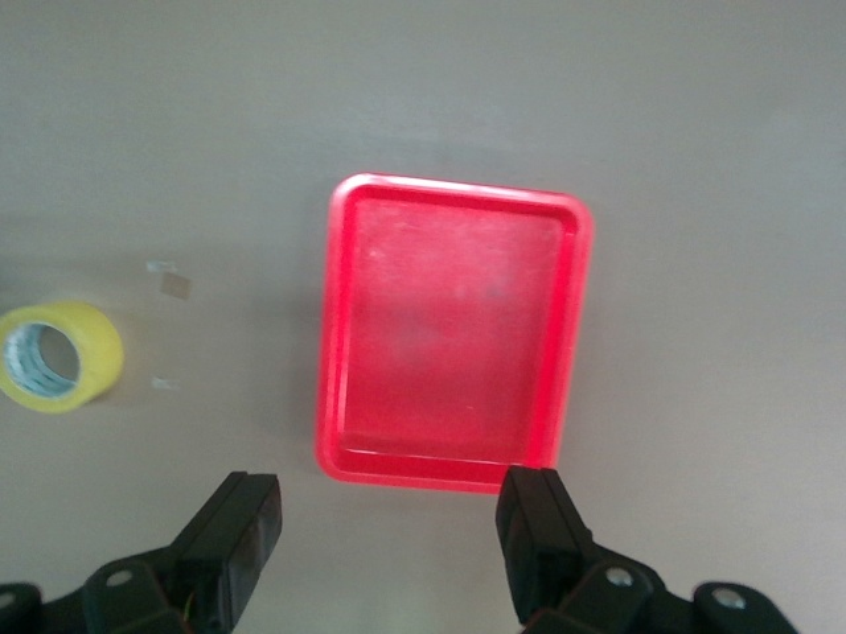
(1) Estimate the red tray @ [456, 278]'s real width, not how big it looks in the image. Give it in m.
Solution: Approx. 0.263m.
